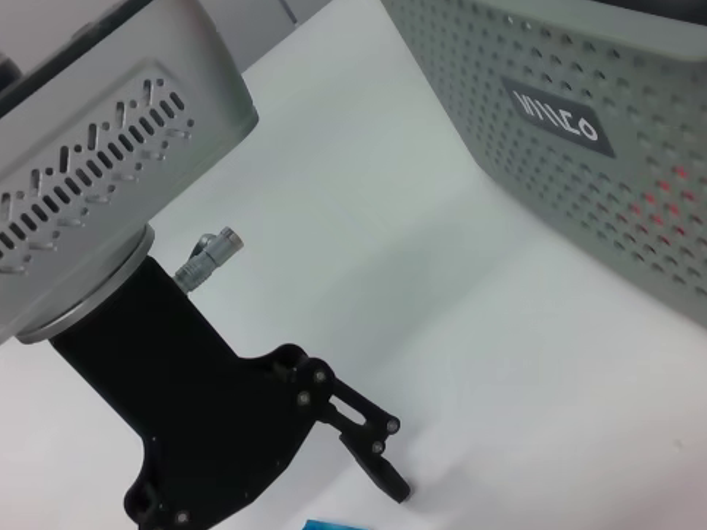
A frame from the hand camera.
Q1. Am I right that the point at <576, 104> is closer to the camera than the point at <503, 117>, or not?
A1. yep

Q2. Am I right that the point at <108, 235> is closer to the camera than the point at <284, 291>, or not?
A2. yep

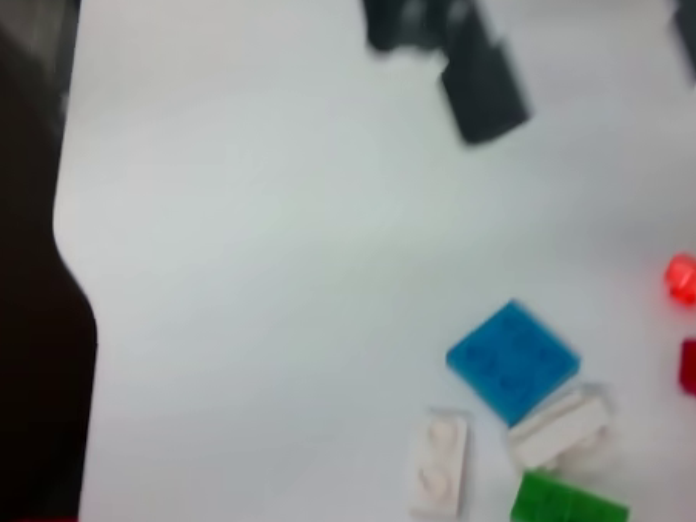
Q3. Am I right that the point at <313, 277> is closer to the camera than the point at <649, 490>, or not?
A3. nope

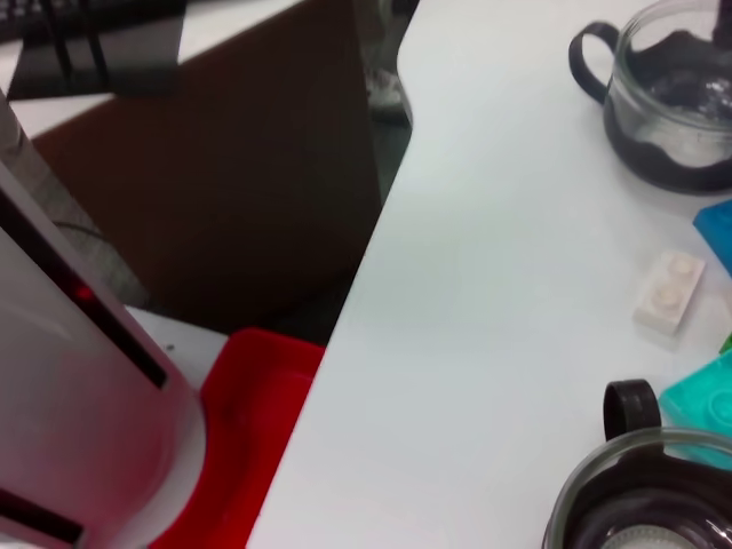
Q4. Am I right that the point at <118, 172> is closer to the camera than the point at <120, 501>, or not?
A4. nope

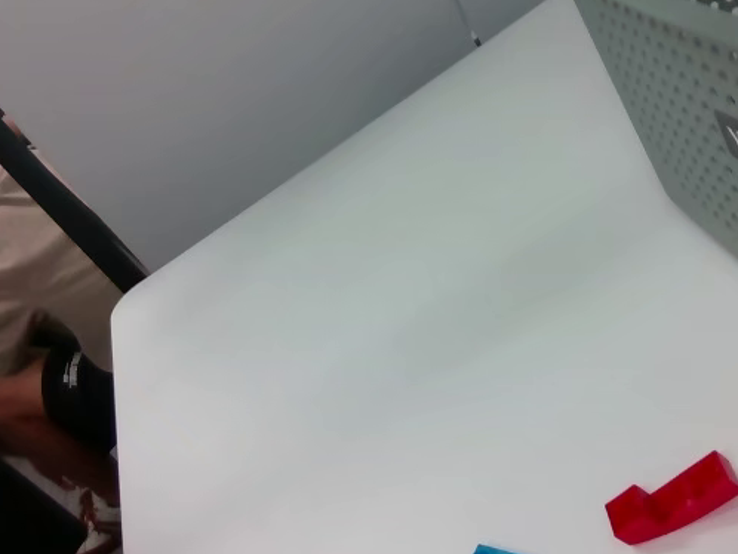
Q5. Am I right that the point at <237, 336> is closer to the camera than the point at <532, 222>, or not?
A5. nope

